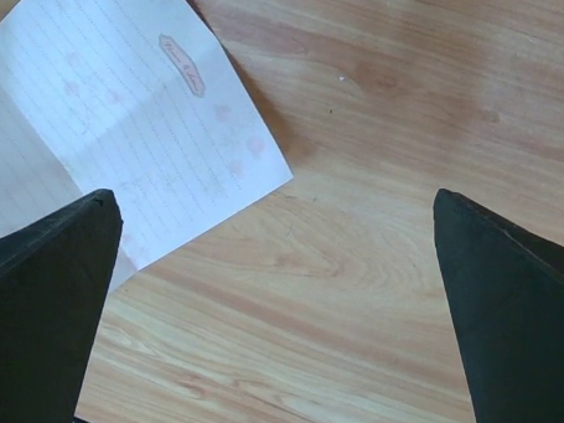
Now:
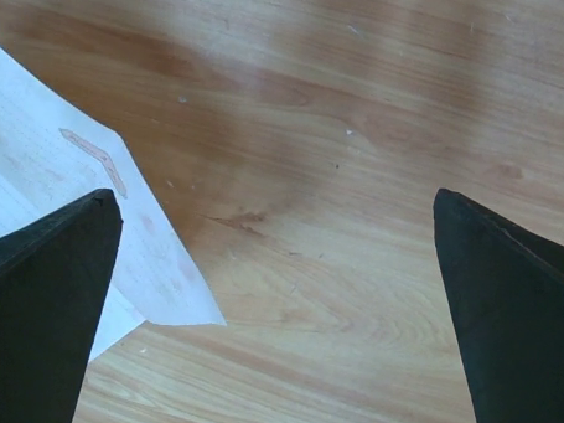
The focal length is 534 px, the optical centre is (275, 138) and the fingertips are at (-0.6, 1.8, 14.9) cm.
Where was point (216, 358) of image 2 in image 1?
[214, 304]
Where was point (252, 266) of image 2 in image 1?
[250, 209]
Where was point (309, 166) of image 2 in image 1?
[305, 111]
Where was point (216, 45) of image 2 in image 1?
out of view
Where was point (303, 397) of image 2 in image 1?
[295, 344]
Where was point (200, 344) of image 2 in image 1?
[199, 289]
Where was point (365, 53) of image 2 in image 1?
[358, 5]
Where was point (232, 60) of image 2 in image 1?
[238, 10]
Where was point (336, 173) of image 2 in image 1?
[330, 117]
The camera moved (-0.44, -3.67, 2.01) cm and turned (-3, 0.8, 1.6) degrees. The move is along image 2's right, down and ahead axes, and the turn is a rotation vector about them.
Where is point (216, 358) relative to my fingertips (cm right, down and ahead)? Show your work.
Same point in image 1: (214, 304)
Lens distortion: small
Corrected for the turn = (214, 304) rotated by (3, -0.8, -1.6) degrees = (212, 276)
Shift in y = 276 - 358 = -82 px
Pixels from centre = 276 - 138 = 138 px
Depth = (focal length × move down - pixels from centre × move ahead) / shift = (534 × (-3.67) - 138 × 2.01) / (-82) = (-1959.78 - 277.38) / (-82) = -2237.16 / (-82) = 27.3 cm
Right of the camera = (x - centre x) × depth / focal length = (216 - 275) × 27.3 / 534 = -3.0 cm
Down from the camera = (y - centre y) × depth / focal length = (358 - 138) × 27.3 / 534 = 11.2 cm
From the fingertips = (right, down, depth) - fingertips = (-3.0, 11.2, 27.3) - (-0.6, 1.8, 14.9) = (-2.4, 9.4, 12.4) cm
If I closed now, would that point be between the fingertips? no
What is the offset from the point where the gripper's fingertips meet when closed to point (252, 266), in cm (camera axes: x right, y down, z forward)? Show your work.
Same point in image 1: (250, 209)
Lens distortion: small
Corrected for the turn = (250, 209) rotated by (3, -0.8, -1.6) degrees = (244, 182)
Shift in y = 182 - 266 = -84 px
Pixels from centre = 182 - 138 = 44 px
Depth = (focal length × move down - pixels from centre × move ahead) / shift = (534 × (-3.67) - 44 × 2.01) / (-84) = (-1959.78 - 88.44) / (-84) = -2048.22 / (-84) = 24.4 cm
Right of the camera = (x - centre x) × depth / focal length = (252 - 275) × 24.4 / 534 = -1.1 cm
Down from the camera = (y - centre y) × depth / focal length = (266 - 138) × 24.4 / 534 = 5.8 cm
From the fingertips = (right, down, depth) - fingertips = (-1.1, 5.8, 24.4) - (-0.6, 1.8, 14.9) = (-0.5, 4.0, 9.5) cm
If I closed now, would that point be between the fingertips? no
